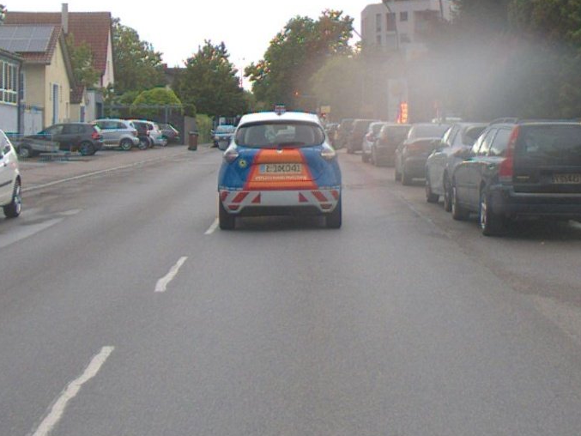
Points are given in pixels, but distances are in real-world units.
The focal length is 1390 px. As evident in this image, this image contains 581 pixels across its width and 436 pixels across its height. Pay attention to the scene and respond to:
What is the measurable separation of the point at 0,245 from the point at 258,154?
3481mm

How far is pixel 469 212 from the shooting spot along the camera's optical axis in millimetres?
20796

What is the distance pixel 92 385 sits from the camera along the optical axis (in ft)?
26.0

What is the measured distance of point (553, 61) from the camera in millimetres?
31878

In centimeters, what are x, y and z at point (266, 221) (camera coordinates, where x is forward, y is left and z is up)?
(1837, 31, -4)

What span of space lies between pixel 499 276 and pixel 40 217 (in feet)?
35.7

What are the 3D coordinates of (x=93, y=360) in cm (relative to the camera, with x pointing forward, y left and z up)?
(880, 123, -84)

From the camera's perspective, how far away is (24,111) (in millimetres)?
68426

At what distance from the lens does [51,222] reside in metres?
21.2

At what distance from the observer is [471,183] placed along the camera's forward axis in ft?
64.6

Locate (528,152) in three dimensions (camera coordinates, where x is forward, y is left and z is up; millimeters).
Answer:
(17407, -3008, 787)

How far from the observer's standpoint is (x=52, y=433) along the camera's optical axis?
22.2 feet

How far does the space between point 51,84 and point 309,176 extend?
193 ft

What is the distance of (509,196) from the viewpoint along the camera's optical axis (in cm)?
1733

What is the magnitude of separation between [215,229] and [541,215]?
4307 millimetres

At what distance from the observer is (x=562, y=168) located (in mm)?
17390
